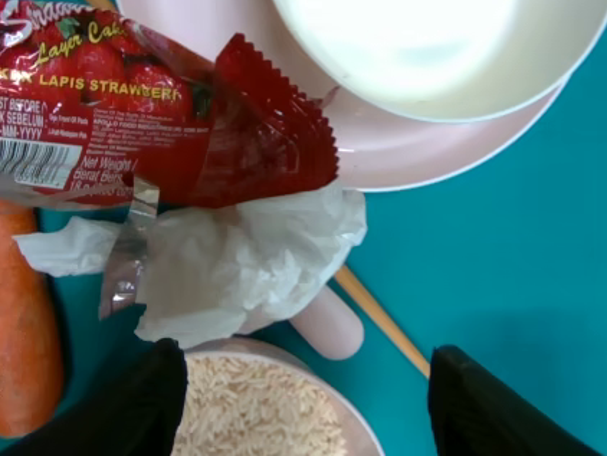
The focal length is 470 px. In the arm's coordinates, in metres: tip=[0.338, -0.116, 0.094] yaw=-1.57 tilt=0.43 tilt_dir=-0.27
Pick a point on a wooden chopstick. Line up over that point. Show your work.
Wooden chopstick: at (347, 281)
Where the gripper would land: (285, 299)
Offset right in the image ≈ 0.029 m
Offset up in the image ≈ -0.004 m
Image right, in the arm's axes = (cos(yaw), sin(yaw)) = (cos(-1.57), sin(-1.57)) = (0.001, -1.000)
Image up, in the arm's axes = (-sin(yaw), cos(yaw)) = (1.000, 0.001)
Move = offset right · image right + offset up · image up = 0.029 · (0.001, -1.000) + (-0.004) · (1.000, 0.001) = (-0.004, -0.029) m
Target = tip + move = (0.338, -0.116) + (-0.004, -0.029) = (0.334, -0.145) m
Length of the move = √((-0.004)² + (-0.029)²) = 0.029 m
Lined up before moving (within 0.02 m)? 0.029 ≥ 0.02, so no
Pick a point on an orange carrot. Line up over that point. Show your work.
Orange carrot: at (15, 371)
Where the gripper would land: (285, 299)
Offset right in the image ≈ -0.091 m
Offset up in the image ≈ -0.029 m
Image right, in the arm's axes = (cos(yaw), sin(yaw)) = (cos(-1.57), sin(-1.57)) = (0.001, -1.000)
Image up, in the arm's axes = (-sin(yaw), cos(yaw)) = (1.000, 0.001)
Move = offset right · image right + offset up · image up = -0.091 · (0.001, -1.000) + (-0.029) · (1.000, 0.001) = (-0.029, 0.091) m
Target = tip + move = (0.338, -0.116) + (-0.029, 0.091) = (0.309, -0.025) m
Length of the move = √((-0.029)² + 0.091²) = 0.096 m
Lined up before moving (within 0.02 m)? 0.096 ≥ 0.02, so no
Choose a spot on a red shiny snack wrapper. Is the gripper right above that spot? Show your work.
Red shiny snack wrapper: at (88, 105)
Where the gripper would land: (285, 299)
Offset right in the image ≈ -0.066 m
Offset up in the image ≈ 0.062 m
Image right, in the arm's axes = (cos(yaw), sin(yaw)) = (cos(-1.57), sin(-1.57)) = (0.001, -1.000)
Image up, in the arm's axes = (-sin(yaw), cos(yaw)) = (1.000, 0.001)
Move = offset right · image right + offset up · image up = -0.066 · (0.001, -1.000) + 0.062 · (1.000, 0.001) = (0.062, 0.066) m
Target = tip + move = (0.338, -0.116) + (0.062, 0.066) = (0.400, -0.050) m
Length of the move = √(0.062² + 0.066²) = 0.091 m
Lined up (within 0.02 m)? 0.091 ≥ 0.02, so no
